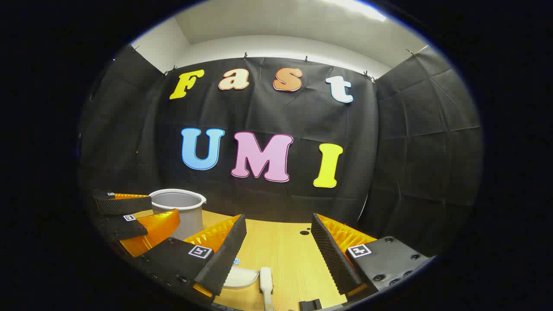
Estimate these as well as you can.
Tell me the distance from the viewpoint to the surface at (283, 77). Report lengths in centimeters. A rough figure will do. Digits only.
81

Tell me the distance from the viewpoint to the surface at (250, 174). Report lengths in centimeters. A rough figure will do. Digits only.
80

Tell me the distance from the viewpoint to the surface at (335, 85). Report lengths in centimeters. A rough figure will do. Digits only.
84

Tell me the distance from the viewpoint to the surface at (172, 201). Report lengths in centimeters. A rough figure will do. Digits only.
40

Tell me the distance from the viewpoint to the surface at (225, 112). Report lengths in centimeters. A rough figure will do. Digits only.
80

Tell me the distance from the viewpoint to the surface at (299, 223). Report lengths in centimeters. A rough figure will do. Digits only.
82

